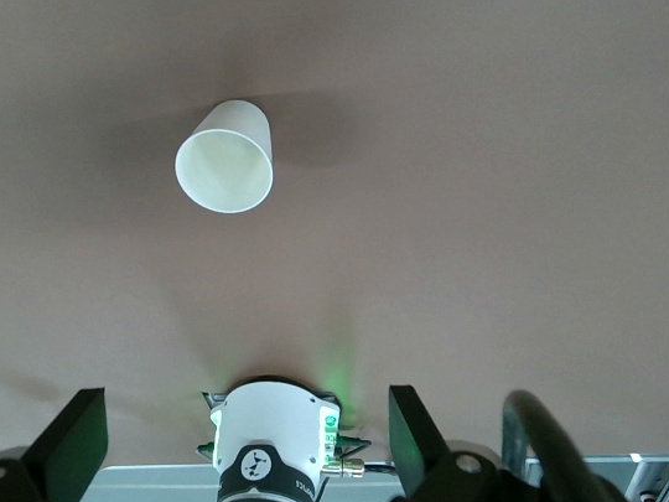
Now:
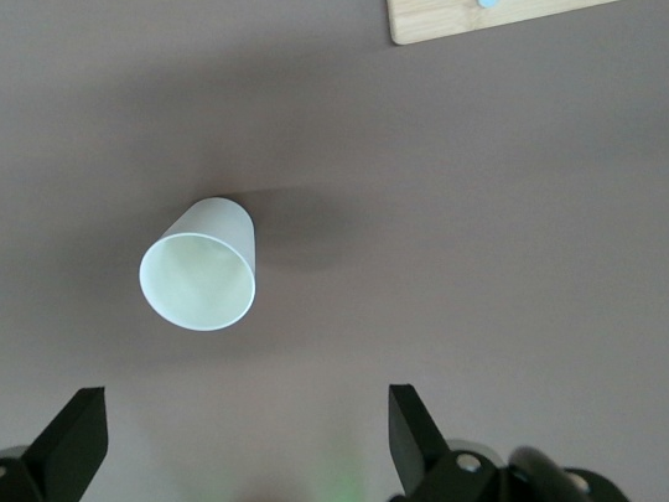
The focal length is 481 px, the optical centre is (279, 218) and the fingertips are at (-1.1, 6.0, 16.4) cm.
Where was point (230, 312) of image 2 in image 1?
[249, 199]
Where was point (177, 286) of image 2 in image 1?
[205, 176]
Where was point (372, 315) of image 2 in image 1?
[371, 206]
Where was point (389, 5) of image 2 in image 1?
out of view
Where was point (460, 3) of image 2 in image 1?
out of view
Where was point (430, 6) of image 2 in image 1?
out of view
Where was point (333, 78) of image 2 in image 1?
out of view
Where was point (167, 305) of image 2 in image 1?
[197, 191]
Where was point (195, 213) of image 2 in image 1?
[219, 113]
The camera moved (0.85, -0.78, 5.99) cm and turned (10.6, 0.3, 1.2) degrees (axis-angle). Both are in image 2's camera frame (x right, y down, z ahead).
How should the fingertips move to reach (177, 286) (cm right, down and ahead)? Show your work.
In image 1: (205, 176)
Lens distortion: small
With the camera's turn undone = (205, 176) rotated by (-10.6, -0.3, -1.2) degrees = (202, 267)
Disparity in x = 202 - 177 = 25 px
Pixels from centre = 202 - 279 = -77 px
Depth = (focal length * move right - pixels from centre * move ahead) / disparity = (481 * 0.85 - (-77) * 5.99) / 25 = (408.85 - (-461.23)) / 25 = 870.08 / 25 = 34.8 cm
Right of the camera = (x - centre x) * depth / focal length = (177 - 279) * 34.8 / 481 = -7.4 cm
Down from the camera = (y - centre y) * depth / focal length = (286 - 218) * 34.8 / 481 = 4.9 cm
From the fingertips = (right, down, depth) - fingertips = (-7.4, 4.9, 34.8) - (-1.1, 6.0, 16.4) = (-6.3, -1.1, 18.4) cm
Between the fingers? no
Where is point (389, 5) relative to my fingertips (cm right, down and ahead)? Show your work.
In image 1: out of view, so can't triangulate
Estimated depth ~ 29.7 cm
Right of the camera ~ 6.9 cm
Down from the camera ~ -13.3 cm
From the fingertips = (right, down, depth) - fingertips = (6.9, -13.3, 29.7) - (-1.1, 6.0, 16.4) = (8.0, -19.3, 13.3) cm
Between the fingers? no
